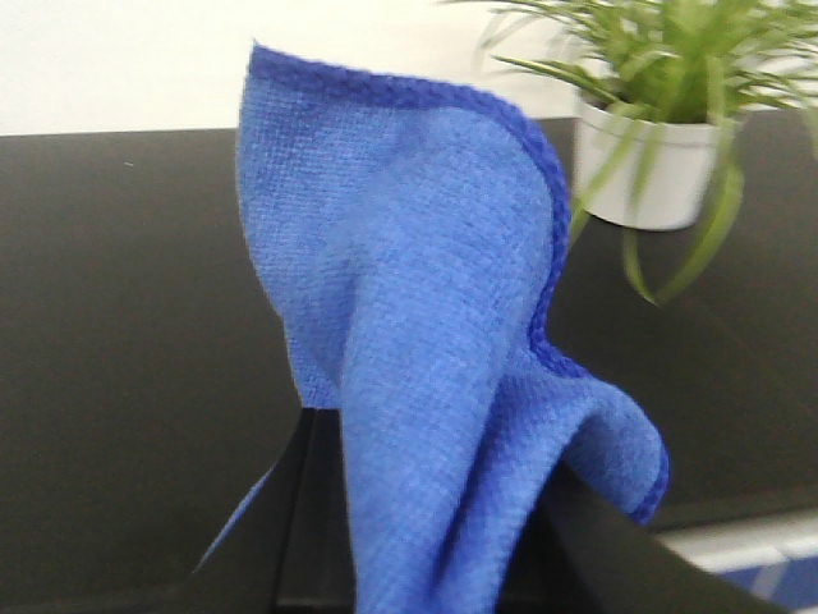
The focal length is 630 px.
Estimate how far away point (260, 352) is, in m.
0.524
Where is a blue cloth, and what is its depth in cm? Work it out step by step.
Position in the image: (404, 211)
Opposite edges: (374, 74), (514, 545)
Apparent size = √((514 − 374)² + (545 − 74)²) = 491 px
Real size ≈ 7.4 cm
Depth = focal length × real size ÷ apparent size = 630 × 7.4 ÷ 491 = 9.5 cm
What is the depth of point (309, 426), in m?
0.105
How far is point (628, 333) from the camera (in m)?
0.574
